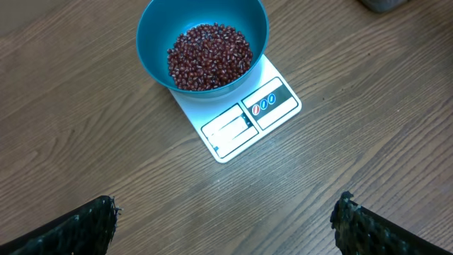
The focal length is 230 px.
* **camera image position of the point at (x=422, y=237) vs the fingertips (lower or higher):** Lower
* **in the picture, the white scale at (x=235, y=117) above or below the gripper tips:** Above
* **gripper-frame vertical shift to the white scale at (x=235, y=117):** Down by 65 mm
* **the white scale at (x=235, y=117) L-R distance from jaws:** Right by 12 mm
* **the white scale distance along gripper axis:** 244 mm
